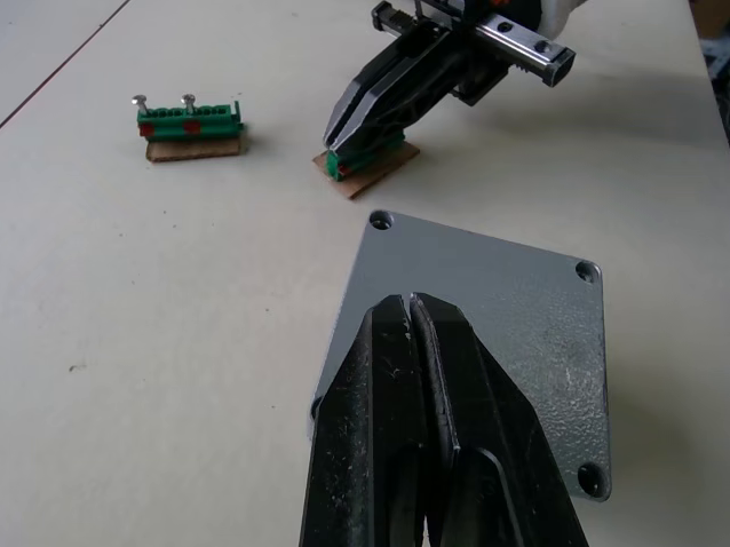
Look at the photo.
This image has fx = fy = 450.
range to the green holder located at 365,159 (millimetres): 224
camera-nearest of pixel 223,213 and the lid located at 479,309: lid located at 479,309
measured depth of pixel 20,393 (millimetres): 158
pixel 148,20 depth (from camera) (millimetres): 281
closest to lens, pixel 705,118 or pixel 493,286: pixel 493,286
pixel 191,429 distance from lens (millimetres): 158
